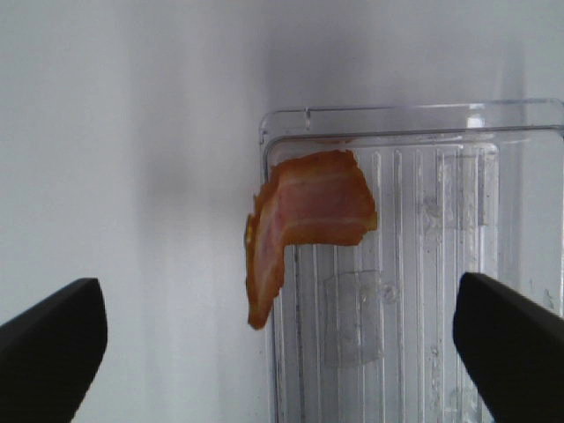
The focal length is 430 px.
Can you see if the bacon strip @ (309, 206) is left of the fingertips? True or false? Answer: false
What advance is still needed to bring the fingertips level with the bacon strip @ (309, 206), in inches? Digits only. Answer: 4.2
